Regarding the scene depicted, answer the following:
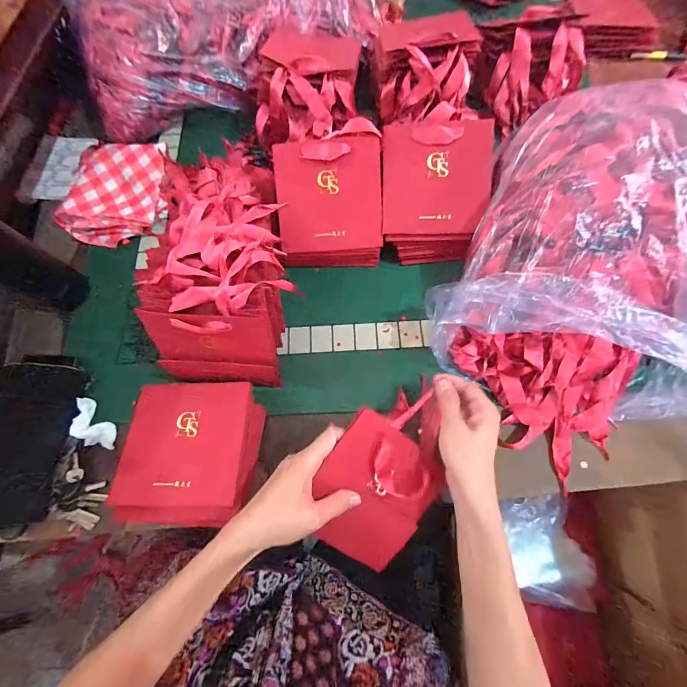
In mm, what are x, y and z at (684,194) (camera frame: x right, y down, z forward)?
(335, -147, 348)

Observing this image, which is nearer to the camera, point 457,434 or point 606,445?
point 457,434

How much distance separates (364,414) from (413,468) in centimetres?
8.6

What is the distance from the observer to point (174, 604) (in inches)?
11.54

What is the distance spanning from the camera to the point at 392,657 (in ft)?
1.37

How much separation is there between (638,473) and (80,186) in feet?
2.85

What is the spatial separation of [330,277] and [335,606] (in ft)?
1.48

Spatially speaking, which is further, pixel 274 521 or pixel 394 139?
pixel 394 139

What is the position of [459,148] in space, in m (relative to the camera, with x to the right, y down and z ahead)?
(0.150, -0.252, 0.457)

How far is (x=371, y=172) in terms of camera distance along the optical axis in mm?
463

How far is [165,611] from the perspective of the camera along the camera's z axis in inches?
11.47

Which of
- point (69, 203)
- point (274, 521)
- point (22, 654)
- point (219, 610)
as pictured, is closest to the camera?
point (274, 521)

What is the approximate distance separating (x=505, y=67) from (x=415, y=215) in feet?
1.08

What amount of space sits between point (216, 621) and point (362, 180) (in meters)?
0.57

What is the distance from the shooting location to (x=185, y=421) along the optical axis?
417mm

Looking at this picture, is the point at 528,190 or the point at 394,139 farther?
the point at 394,139

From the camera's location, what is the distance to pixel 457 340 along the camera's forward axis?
43.6cm

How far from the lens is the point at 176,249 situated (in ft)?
1.30

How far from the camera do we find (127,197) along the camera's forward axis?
21.91 inches

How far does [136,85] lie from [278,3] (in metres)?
0.26

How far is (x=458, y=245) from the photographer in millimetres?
481

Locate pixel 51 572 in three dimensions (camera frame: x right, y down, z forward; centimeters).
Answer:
(-68.1, 53.5, 82.6)

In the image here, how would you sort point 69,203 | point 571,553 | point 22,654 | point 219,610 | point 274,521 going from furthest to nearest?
point 22,654 > point 571,553 > point 69,203 > point 219,610 > point 274,521
